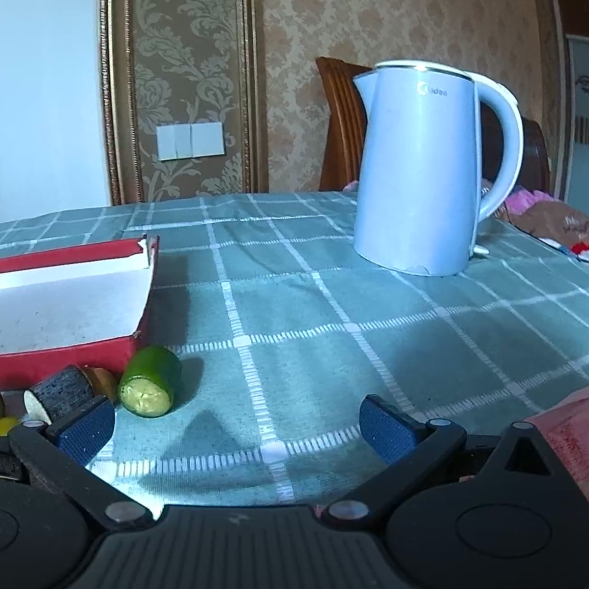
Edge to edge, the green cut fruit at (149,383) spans 3.1 centimeters.
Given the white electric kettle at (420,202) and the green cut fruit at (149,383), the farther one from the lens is the white electric kettle.
